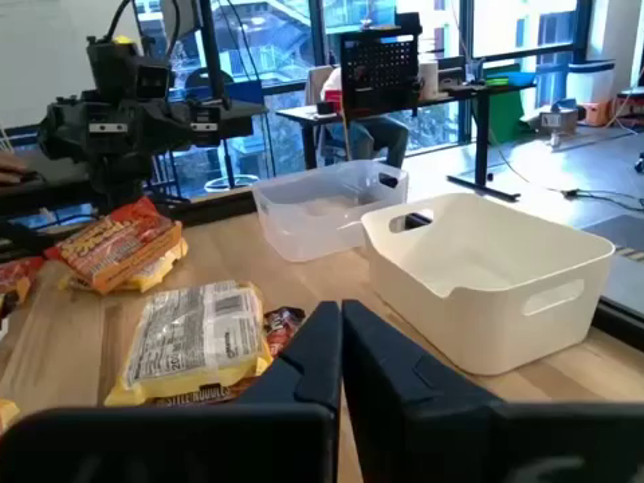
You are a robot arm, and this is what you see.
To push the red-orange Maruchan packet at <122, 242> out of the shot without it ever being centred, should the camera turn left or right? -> right
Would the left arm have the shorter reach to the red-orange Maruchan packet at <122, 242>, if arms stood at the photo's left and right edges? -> yes
